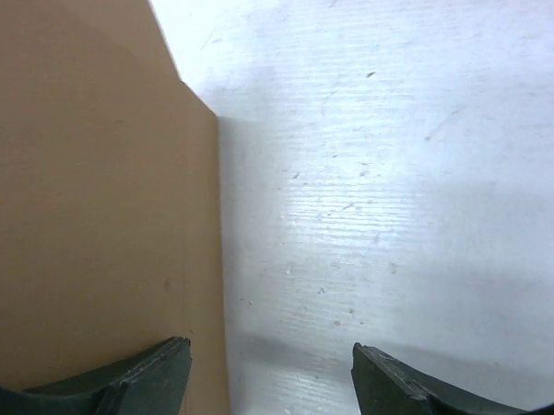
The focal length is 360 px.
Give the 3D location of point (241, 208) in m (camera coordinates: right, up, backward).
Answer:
(-0.020, 0.000, -0.207)

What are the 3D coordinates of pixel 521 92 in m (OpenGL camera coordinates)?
(0.112, 0.053, -0.166)

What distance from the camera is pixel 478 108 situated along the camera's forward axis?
0.172 meters

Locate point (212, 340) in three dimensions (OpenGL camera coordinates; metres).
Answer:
(-0.032, -0.067, -0.182)

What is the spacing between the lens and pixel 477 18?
0.582 ft

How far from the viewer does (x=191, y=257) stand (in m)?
0.167

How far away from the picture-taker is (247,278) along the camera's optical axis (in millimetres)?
200

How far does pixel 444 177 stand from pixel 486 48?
0.066m

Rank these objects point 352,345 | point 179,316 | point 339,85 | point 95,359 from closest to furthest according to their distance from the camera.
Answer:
point 95,359
point 179,316
point 352,345
point 339,85

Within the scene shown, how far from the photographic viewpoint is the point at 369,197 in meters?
0.183

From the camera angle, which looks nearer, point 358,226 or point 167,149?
point 167,149

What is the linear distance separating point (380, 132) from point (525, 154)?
65mm

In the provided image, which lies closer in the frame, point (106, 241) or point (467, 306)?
point (106, 241)

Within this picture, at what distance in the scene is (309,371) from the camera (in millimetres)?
182

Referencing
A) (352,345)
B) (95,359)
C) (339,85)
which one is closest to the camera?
(95,359)

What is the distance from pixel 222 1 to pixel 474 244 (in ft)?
0.679

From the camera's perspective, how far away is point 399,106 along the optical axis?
0.184 meters

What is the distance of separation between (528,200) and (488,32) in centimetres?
8.4

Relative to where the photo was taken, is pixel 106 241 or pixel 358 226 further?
pixel 358 226

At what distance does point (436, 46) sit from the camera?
0.598 ft

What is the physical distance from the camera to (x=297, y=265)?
0.627 ft

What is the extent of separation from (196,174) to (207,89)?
73 mm

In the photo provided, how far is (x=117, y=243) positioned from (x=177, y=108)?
76mm
